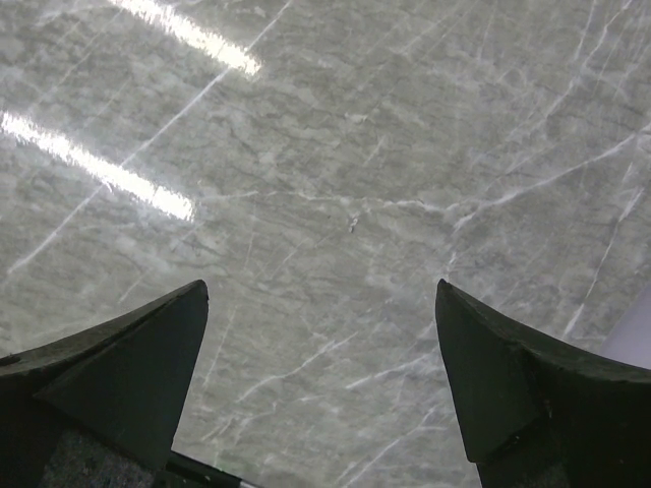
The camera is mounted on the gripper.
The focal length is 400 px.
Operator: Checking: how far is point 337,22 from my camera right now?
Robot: 297 mm
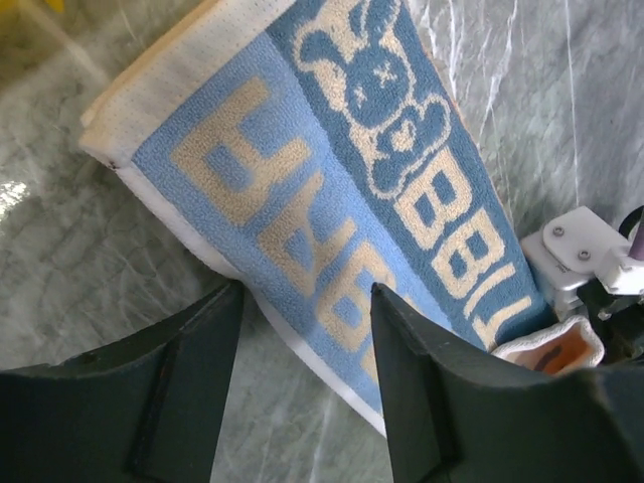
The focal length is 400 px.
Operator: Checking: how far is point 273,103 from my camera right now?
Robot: 134 mm
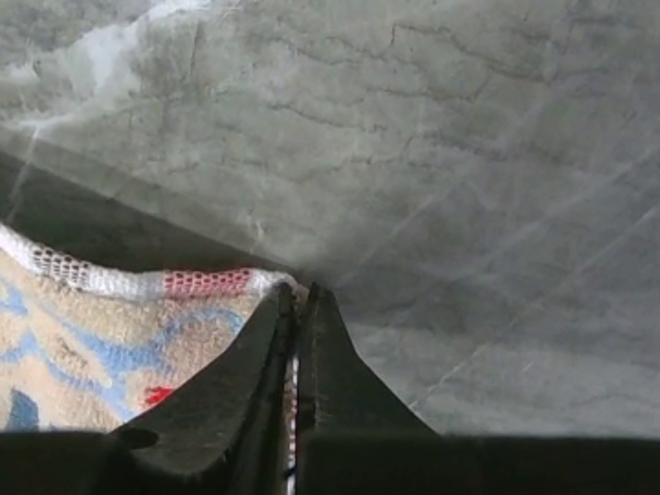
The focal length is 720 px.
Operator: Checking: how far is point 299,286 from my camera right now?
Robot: 149 mm
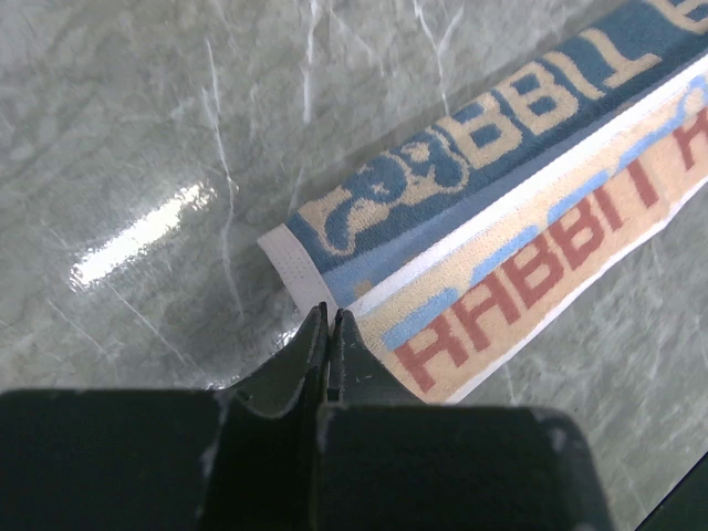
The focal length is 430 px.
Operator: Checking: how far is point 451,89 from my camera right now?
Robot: 237 mm
